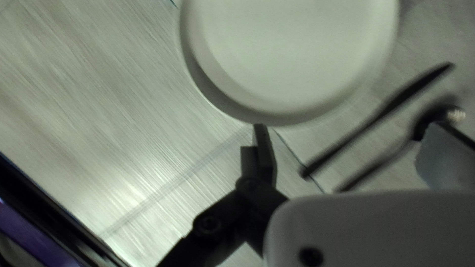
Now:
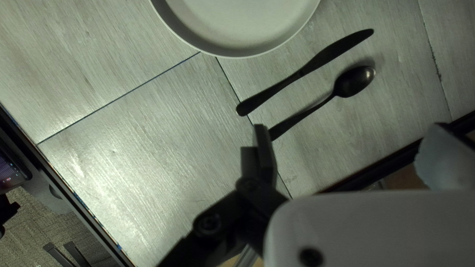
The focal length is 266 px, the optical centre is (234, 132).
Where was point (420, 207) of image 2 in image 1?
on the gripper
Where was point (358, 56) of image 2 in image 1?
[437, 95]
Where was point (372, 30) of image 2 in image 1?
[448, 63]
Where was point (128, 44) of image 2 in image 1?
[177, 129]
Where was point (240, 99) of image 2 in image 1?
[303, 163]
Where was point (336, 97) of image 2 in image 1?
[412, 142]
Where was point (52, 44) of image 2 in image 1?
[102, 142]
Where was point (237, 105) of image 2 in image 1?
[300, 170]
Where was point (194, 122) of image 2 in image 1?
hidden
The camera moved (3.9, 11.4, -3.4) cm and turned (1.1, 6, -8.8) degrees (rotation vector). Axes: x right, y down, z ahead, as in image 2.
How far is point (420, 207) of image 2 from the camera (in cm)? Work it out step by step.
In image 1: it moves with the camera, so can't triangulate
Estimated depth ≈ 7.8 cm
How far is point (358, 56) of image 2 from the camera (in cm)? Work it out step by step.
In image 1: (437, 95)
Lens distortion: small
Corrected for the turn = (437, 95) rotated by (-1.1, -6, 8.8) degrees = (398, 130)
Disparity in y = 130 - 56 = 74 px
Pixels from centre = 130 - 132 = -2 px
Depth = (focal length × move down - pixels from centre × move ahead) / disparity = (266 × 11.4 - (-2) × (-3.4)) / 74 = (3032.4 - 6.8) / 74 = 3025.6 / 74 = 40.9 cm
